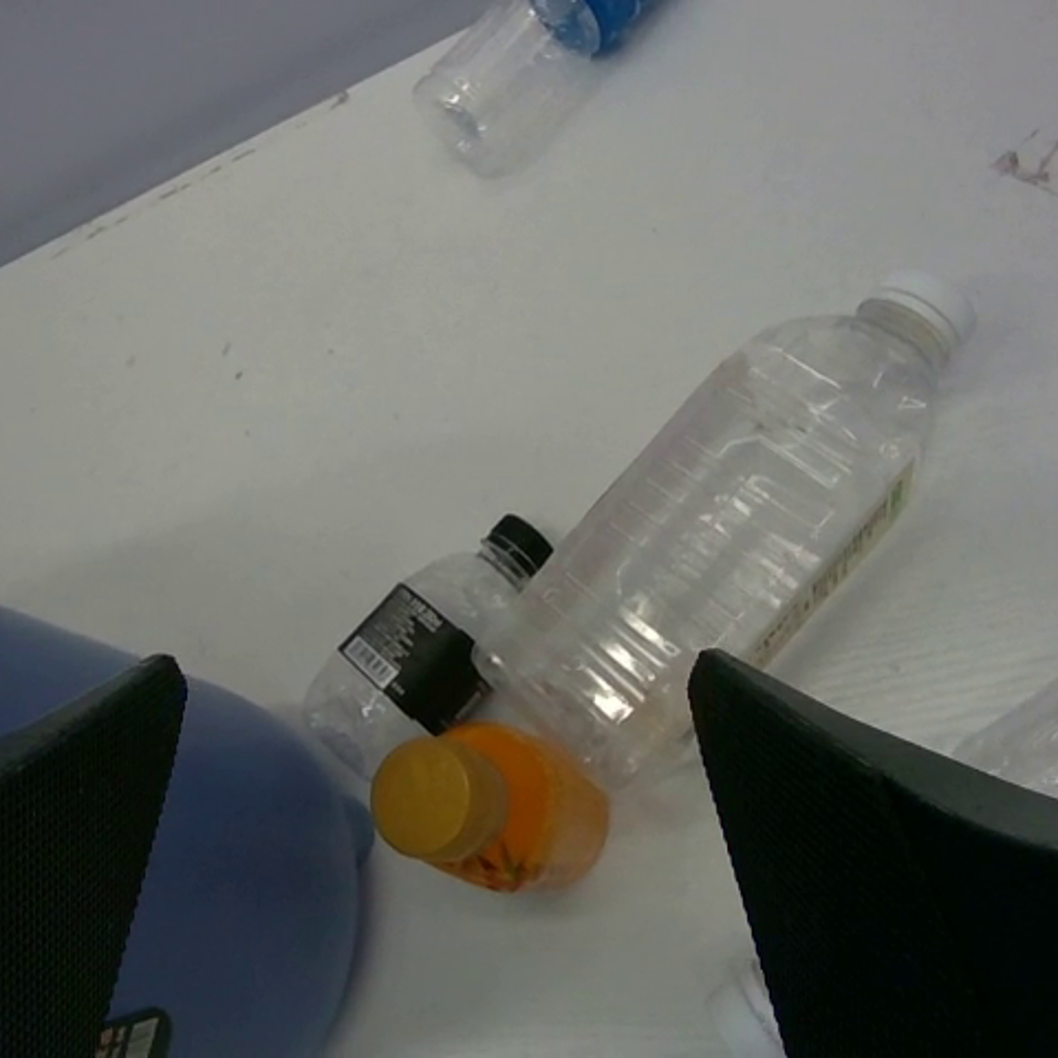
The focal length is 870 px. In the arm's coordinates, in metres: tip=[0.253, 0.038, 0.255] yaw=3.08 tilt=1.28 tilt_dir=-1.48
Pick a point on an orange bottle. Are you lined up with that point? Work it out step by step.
Orange bottle: at (483, 803)
Going straight down, the gripper lands at: (722, 779)
Offset right in the image ≈ -0.057 m
Offset up in the image ≈ -0.015 m
Image right, in the arm's axes = (cos(yaw), sin(yaw)) = (cos(3.08), sin(3.08)) = (-0.998, 0.062)
Image up, in the arm's axes = (-sin(yaw), cos(yaw)) = (-0.062, -0.998)
Move = offset right × image right + offset up × image up = -0.057 × (-0.998, 0.062) + (-0.015) × (-0.062, -0.998) = (0.058, 0.011) m
New position = tip + move = (0.253, 0.038) + (0.058, 0.011) = (0.311, 0.049) m
Length of the move = √(0.058² + 0.011²) = 0.059 m
Lined up (within 0.02 m)? 0.059 ≥ 0.02, so no
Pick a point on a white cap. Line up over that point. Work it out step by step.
White cap: at (909, 287)
Going straight down, the gripper lands at: (722, 779)
Offset right in the image ≈ 0.102 m
Offset up in the image ≈ 0.173 m
Image right, in the arm's axes = (cos(yaw), sin(yaw)) = (cos(3.08), sin(3.08)) = (-0.998, 0.062)
Image up, in the arm's axes = (-sin(yaw), cos(yaw)) = (-0.062, -0.998)
Move = offset right × image right + offset up × image up = 0.102 × (-0.998, 0.062) + 0.173 × (-0.062, -0.998) = (-0.113, -0.166) m
New position = tip + move = (0.253, 0.038) + (-0.113, -0.166) = (0.140, -0.128) m
Length of the move = √((-0.113)² + (-0.166)²) = 0.201 m
Already lined up (within 0.02 m)? 0.201 ≥ 0.02, so no
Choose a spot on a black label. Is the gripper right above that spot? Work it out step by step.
Black label: at (411, 651)
Going straight down, the gripper lands at: (722, 779)
Offset right in the image ≈ -0.114 m
Offset up in the image ≈ 0.054 m
Image right, in the arm's axes = (cos(yaw), sin(yaw)) = (cos(3.08), sin(3.08)) = (-0.998, 0.062)
Image up, in the arm's axes = (-sin(yaw), cos(yaw)) = (-0.062, -0.998)
Move = offset right × image right + offset up × image up = -0.114 × (-0.998, 0.062) + 0.054 × (-0.062, -0.998) = (0.110, -0.061) m
New position = tip + move = (0.253, 0.038) + (0.110, -0.061) = (0.363, -0.023) m
Length of the move = √(0.110² + (-0.061)²) = 0.126 m
Lined up (within 0.02 m)? 0.126 ≥ 0.02, so no
